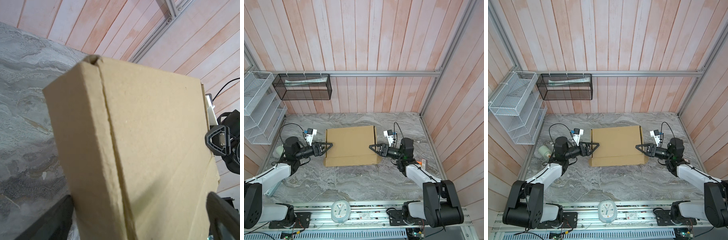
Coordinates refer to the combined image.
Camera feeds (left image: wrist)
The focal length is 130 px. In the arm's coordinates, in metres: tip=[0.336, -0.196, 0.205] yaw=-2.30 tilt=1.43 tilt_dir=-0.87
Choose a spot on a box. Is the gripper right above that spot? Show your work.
Box: at (149, 145)
Going straight down, the gripper lands at: (138, 201)
Error right in the picture ≈ -0.011 m, after correcting for the viewing angle (in raw pixels, the point is right of the landing spot)
Error up in the picture ≈ 0.025 m
Picture right, in the arm's axes = (cos(yaw), sin(yaw)) = (cos(-2.30), sin(-2.30)) = (-0.666, -0.746)
Picture up, in the arm's axes = (-sin(yaw), cos(yaw)) = (0.746, -0.666)
Move = error right · picture right + error up · picture up = -0.011 · (-0.666, -0.746) + 0.025 · (0.746, -0.666) = (0.026, -0.008) m
Target = tip + move = (0.336, -0.196) + (0.026, -0.008) = (0.362, -0.204) m
Distance to move = √(0.026² + (-0.008)²) = 0.027 m
Lined up (within 0.02 m)? 0.027 ≥ 0.02, so no
